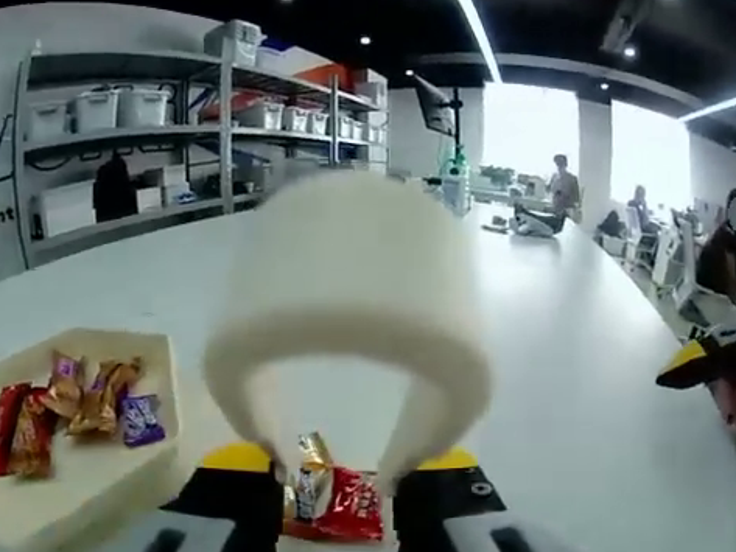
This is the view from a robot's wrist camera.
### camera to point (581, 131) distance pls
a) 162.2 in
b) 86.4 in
a) 162.2 in

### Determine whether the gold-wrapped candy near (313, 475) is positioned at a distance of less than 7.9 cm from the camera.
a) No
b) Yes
a) No

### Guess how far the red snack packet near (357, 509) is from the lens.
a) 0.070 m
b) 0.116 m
b) 0.116 m

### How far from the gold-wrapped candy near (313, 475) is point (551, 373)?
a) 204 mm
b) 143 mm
a) 204 mm

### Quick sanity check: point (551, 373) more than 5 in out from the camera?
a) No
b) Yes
b) Yes

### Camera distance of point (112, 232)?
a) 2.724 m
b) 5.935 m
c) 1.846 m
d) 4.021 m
c) 1.846 m

